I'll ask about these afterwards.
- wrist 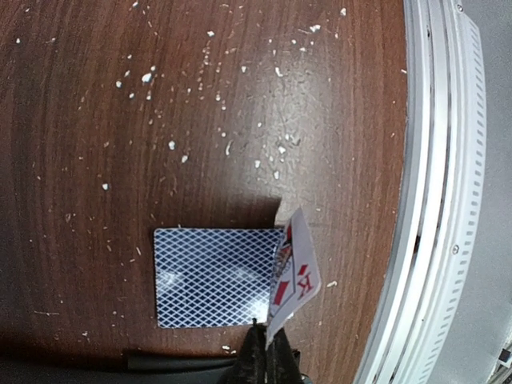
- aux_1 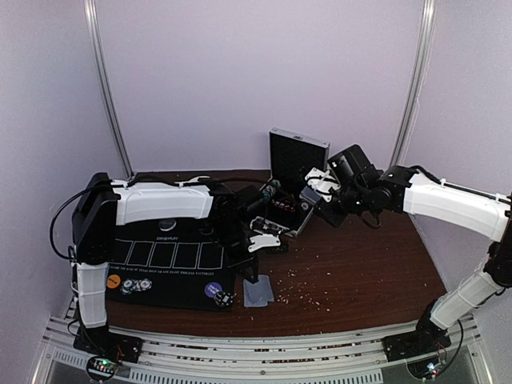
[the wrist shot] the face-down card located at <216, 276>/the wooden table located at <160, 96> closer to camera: The wooden table.
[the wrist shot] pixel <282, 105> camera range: 15 centimeters.
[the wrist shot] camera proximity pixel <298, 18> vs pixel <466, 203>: Pixel <298, 18>.
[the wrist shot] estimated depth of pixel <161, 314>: 14 centimeters.
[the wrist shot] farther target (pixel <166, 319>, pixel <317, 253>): Pixel <317, 253>.
